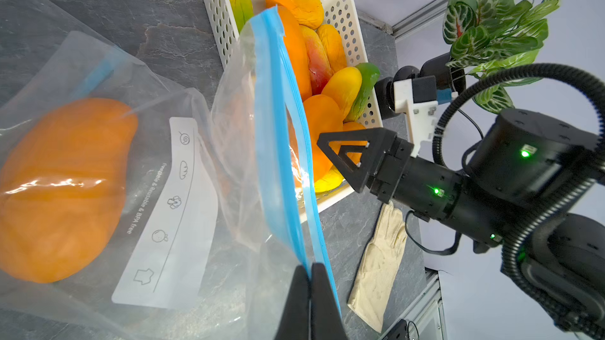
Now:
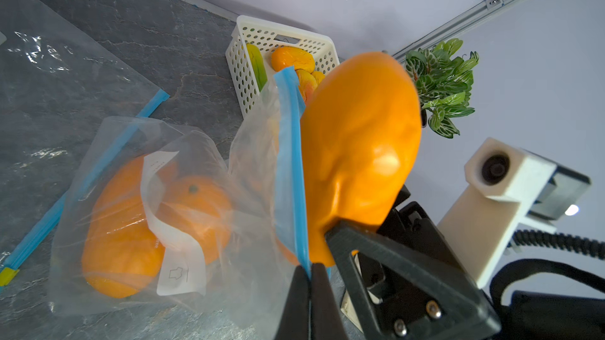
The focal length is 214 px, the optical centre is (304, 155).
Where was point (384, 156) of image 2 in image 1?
moved
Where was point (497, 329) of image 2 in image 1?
moved
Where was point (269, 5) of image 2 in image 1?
out of view
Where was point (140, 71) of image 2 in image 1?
[83, 19]
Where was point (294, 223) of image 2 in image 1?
moved
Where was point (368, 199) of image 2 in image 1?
moved
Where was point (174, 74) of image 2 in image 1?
[135, 25]
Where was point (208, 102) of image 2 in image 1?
[184, 65]
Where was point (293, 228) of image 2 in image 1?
moved
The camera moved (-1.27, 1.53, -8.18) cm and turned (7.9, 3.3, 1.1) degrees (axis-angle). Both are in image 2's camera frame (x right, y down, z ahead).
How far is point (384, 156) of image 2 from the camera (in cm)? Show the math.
Same point in image 1: it moved, so can't triangulate
Depth by eye ≈ 10.3 cm
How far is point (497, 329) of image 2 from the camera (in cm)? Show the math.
Same point in image 1: it moved, so can't triangulate
Depth by eye ≈ 9.2 cm
